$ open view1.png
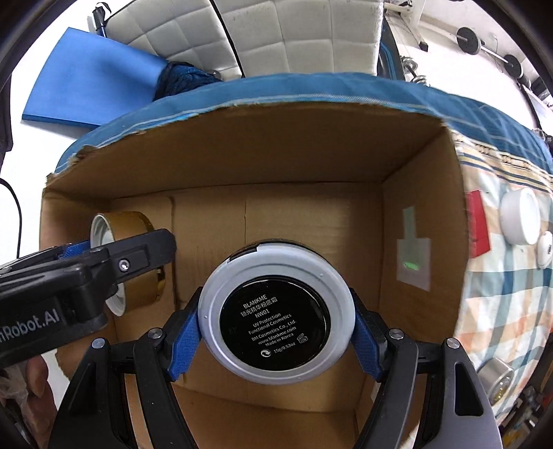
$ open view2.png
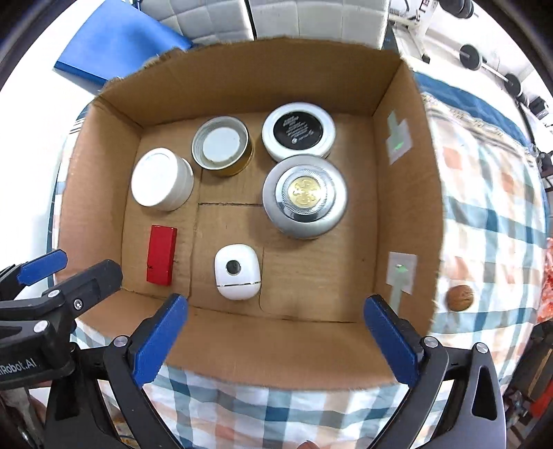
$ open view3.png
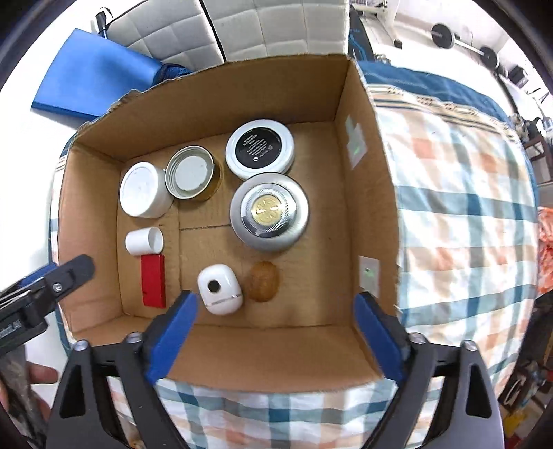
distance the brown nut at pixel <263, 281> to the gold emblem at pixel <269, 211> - 2.8 inches
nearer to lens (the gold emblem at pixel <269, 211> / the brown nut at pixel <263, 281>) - The gold emblem
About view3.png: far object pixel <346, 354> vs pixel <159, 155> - Pixel <159, 155>
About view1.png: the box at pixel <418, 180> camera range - 3.9 inches
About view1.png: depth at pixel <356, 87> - 6.6 inches
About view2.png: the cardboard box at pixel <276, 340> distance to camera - 6.6 inches
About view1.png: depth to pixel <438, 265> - 3.3 inches
